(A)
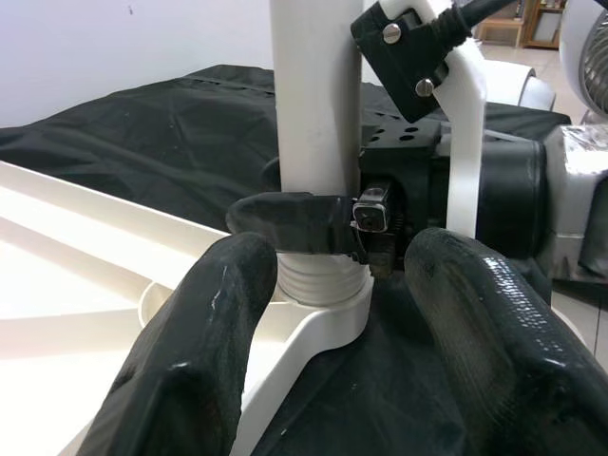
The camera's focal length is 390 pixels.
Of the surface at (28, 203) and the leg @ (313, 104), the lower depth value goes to the leg @ (313, 104).
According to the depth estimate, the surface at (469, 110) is 12 centimeters from the camera.
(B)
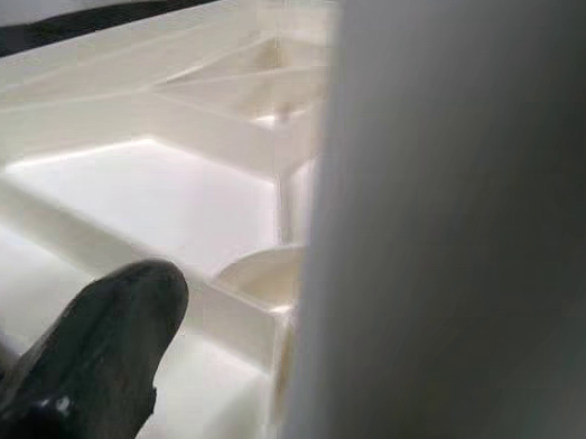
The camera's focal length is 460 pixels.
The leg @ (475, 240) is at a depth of 6 centimeters.
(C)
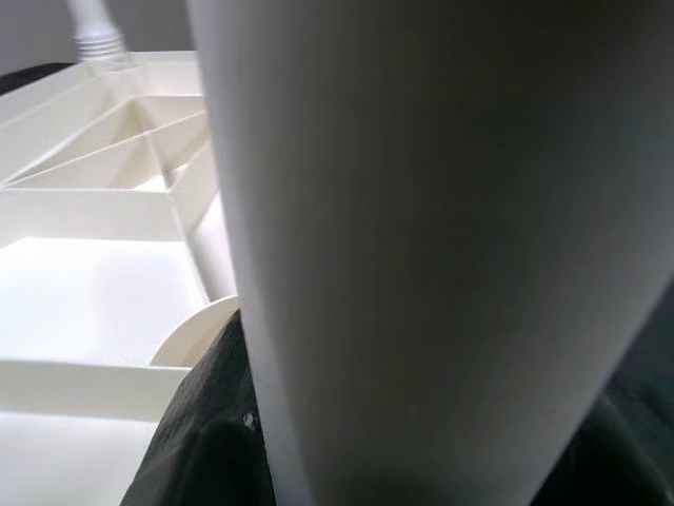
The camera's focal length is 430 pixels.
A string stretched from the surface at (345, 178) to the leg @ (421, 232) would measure 1 centimeter.
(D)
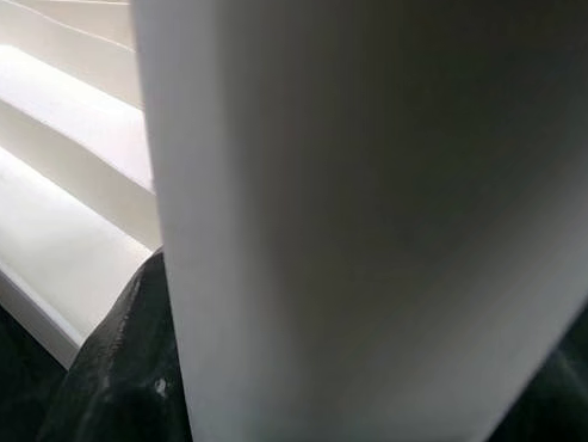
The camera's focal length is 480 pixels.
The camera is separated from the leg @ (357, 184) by 5 centimeters.
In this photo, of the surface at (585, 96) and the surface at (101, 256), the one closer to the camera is the surface at (585, 96).
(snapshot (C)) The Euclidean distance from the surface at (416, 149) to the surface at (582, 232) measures 2 centimeters.
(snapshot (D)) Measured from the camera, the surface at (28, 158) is 18 centimeters away.
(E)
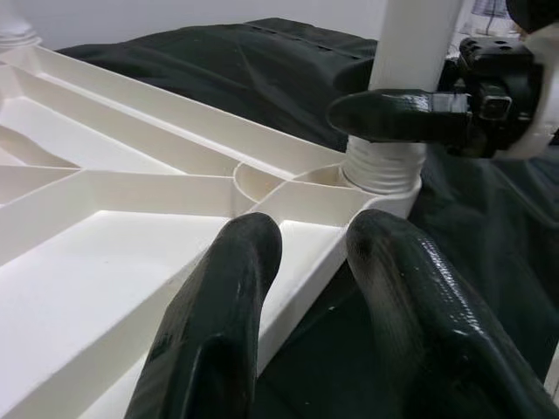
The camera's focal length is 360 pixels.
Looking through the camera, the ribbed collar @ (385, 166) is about 21 centimeters away.
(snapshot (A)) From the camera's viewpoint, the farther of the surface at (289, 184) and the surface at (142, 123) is the surface at (142, 123).
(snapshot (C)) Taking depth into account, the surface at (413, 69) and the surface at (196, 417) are 5 centimeters apart.
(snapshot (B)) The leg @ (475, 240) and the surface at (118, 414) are 6 centimeters apart.
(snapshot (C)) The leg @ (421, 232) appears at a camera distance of 5 centimeters.
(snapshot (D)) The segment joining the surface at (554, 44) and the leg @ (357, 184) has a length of 2 centimeters.
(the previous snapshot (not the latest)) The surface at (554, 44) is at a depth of 4 centimeters.
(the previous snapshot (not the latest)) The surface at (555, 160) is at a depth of 5 centimeters.
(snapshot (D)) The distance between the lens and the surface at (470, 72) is 4 centimeters.
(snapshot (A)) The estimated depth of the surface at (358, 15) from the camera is 14 centimeters.
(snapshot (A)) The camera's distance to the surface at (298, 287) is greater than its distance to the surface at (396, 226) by 4 centimeters.
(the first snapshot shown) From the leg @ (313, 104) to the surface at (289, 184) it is 4 centimeters.
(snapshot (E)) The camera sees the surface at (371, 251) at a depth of 8 centimeters.
